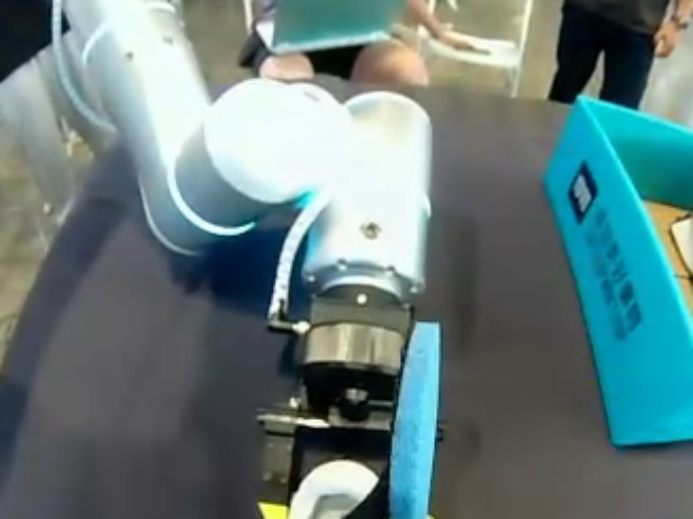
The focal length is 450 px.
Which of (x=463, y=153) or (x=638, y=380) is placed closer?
(x=638, y=380)

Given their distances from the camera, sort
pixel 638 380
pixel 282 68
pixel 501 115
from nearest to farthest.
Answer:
pixel 638 380
pixel 501 115
pixel 282 68

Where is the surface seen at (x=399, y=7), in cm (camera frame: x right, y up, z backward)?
(11.8, 73.0, -112.5)

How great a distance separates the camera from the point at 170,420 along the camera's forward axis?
0.352 metres

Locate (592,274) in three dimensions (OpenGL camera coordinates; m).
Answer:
(0.248, -0.006, -0.406)

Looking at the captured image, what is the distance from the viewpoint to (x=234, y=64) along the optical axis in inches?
101.74

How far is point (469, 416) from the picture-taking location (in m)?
0.350

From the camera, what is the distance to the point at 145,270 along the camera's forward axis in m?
0.464

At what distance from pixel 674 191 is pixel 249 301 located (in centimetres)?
58.6

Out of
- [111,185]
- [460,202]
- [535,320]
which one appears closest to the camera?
[535,320]

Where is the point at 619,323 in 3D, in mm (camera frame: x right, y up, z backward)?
(244, -48, -344)

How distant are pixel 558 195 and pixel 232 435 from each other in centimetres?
44.6

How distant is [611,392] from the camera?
1.119 feet

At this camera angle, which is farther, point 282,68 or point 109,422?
point 282,68

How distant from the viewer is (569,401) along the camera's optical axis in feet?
1.164

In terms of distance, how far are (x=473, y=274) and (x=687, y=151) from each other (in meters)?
0.359

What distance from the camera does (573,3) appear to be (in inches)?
50.43

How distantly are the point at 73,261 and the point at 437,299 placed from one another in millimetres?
434

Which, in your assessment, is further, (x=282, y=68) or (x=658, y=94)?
(x=658, y=94)

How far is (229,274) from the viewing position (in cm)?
45.4

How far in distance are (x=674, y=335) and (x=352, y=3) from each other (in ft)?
3.711

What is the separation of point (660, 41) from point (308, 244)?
1566mm

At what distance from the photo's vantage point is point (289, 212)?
0.510 meters
